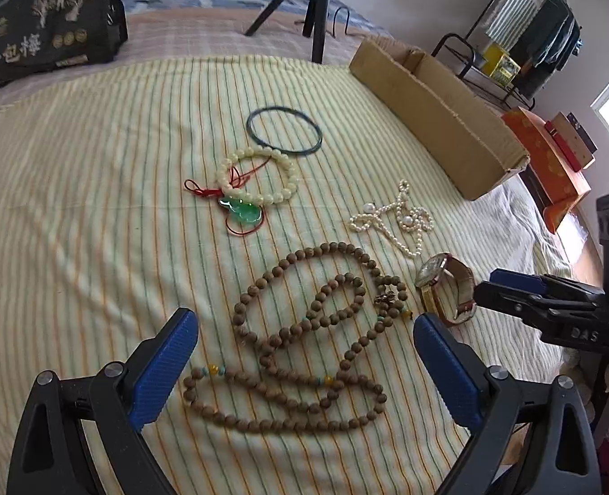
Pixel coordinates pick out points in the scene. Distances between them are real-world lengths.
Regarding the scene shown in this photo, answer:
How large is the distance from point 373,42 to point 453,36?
1.823 metres

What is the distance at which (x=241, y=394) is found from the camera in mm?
131

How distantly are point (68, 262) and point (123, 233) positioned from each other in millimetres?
43

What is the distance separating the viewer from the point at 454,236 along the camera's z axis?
0.238 meters

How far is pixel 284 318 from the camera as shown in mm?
158

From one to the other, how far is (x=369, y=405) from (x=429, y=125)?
28.6 centimetres

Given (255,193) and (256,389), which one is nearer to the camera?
(256,389)

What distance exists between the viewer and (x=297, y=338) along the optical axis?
15.5 cm

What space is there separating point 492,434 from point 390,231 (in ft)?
0.611

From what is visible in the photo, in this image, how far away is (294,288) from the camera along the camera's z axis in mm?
168

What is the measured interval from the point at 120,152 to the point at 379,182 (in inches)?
8.64

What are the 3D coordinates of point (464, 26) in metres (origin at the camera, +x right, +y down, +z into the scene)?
(1.339, -1.799, 1.425)

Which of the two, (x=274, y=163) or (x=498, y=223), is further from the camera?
(x=498, y=223)

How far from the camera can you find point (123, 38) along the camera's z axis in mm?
224

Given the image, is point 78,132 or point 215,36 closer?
point 78,132

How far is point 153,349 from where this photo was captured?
0.078 metres

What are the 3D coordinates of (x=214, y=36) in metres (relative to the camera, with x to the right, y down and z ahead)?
(-0.127, -0.295, 0.290)

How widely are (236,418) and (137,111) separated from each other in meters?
0.246

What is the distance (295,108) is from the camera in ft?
0.829

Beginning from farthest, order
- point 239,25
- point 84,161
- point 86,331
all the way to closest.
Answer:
point 239,25
point 84,161
point 86,331

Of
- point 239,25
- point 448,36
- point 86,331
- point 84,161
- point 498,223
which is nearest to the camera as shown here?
point 86,331

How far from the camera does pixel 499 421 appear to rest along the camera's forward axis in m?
0.045

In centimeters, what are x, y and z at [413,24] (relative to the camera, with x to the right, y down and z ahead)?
(82.0, -163.5, 142.7)
